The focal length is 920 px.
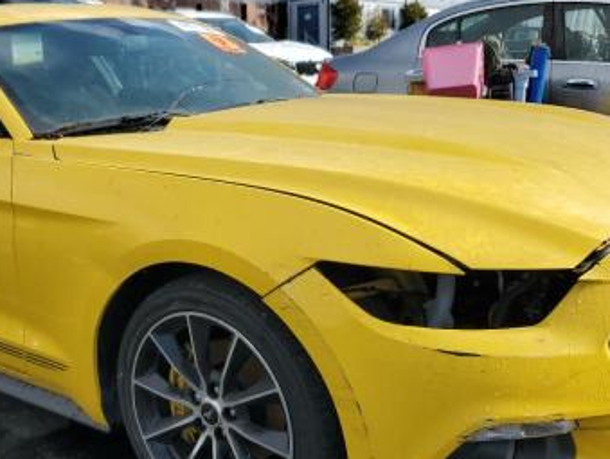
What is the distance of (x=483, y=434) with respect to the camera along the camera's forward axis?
2161 mm

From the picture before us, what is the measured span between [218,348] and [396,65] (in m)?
4.61

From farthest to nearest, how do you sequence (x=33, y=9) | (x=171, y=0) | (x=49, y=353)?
(x=171, y=0)
(x=33, y=9)
(x=49, y=353)

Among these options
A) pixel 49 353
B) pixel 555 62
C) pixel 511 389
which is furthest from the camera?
pixel 555 62

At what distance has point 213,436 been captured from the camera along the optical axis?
259cm

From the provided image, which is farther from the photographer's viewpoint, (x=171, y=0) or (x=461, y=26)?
(x=171, y=0)

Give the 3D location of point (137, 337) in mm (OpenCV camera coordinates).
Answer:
(-483, 312, 2623)

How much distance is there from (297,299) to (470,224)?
45 centimetres

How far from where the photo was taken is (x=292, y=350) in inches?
90.6

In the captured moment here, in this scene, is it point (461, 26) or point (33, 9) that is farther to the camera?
point (461, 26)

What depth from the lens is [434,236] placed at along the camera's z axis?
2166 mm

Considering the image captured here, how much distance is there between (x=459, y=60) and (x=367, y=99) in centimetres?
244

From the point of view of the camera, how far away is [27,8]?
364cm

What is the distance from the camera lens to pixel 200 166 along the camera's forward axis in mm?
2533

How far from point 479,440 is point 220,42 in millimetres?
2345

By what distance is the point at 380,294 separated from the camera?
87.8 inches

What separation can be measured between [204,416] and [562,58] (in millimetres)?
4676

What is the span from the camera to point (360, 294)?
2217mm

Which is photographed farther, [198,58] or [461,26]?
[461,26]

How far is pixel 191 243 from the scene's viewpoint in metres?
2.40

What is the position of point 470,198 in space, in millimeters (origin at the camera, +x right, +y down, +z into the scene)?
(402, -74, 2282)

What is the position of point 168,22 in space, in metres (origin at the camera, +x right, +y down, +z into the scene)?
(-0.59, -0.90, 3.97)

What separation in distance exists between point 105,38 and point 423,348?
6.63 feet
